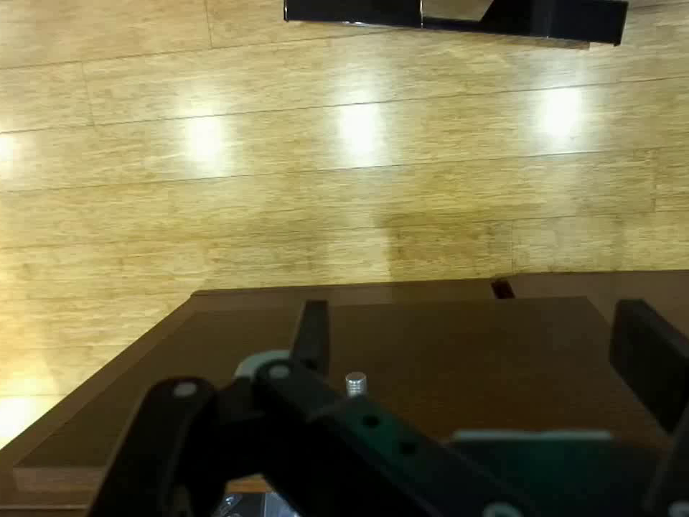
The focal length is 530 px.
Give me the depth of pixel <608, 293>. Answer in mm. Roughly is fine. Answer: 1046
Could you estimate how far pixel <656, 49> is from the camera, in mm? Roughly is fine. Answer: 1013
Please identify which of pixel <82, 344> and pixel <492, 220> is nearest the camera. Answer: pixel <492, 220>
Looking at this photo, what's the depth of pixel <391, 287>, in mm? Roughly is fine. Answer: 1224
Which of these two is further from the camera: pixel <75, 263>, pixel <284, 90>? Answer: pixel <75, 263>
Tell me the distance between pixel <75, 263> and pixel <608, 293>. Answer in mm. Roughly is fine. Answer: 1250
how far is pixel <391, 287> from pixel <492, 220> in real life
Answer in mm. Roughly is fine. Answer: 276
